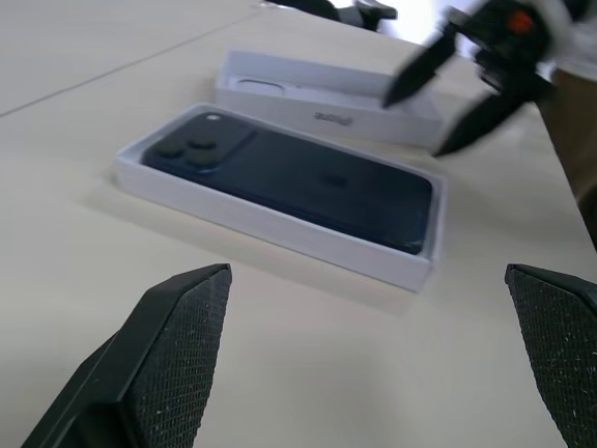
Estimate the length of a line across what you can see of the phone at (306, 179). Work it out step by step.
Physical size ~ 15.0 cm
Opposite edges: (169, 134), (428, 220)
Apparent size = sqrt((428 - 169)**2 + (220 - 134)**2) = 273 px
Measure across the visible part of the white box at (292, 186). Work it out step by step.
Physical size ~ 16.7 cm
Opposite edges: (144, 137), (441, 237)
Apparent size = sqrt((441 - 144)**2 + (237 - 137)**2) = 313 px
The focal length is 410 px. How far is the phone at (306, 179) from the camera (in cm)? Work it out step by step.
Distance = focal length * physical size / apparent size = 410 * 15.0 / 273 = 22.5 cm
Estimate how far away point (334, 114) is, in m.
0.32
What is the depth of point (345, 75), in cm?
38.5
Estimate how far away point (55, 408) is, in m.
0.06
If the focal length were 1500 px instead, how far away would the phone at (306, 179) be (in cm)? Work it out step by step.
Distance = focal length * physical size / apparent size = 1500 * 15.0 / 273 = 82.4 cm
